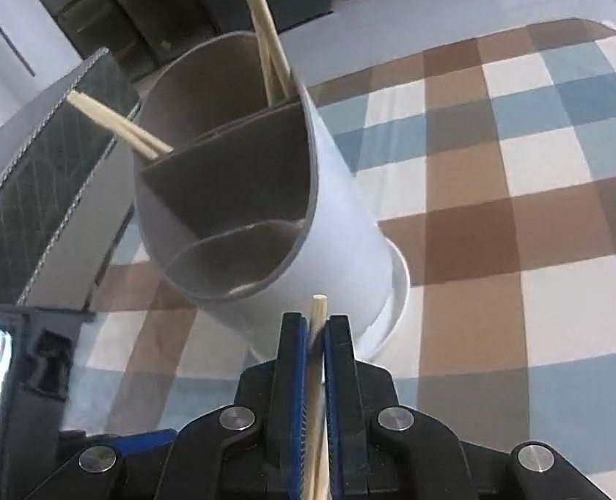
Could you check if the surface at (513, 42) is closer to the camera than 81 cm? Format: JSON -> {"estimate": true}
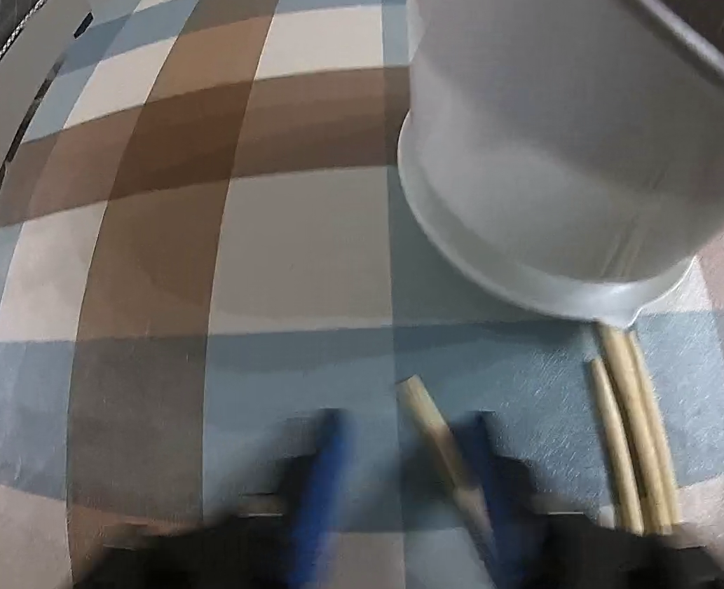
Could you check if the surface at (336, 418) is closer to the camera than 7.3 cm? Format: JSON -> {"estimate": false}
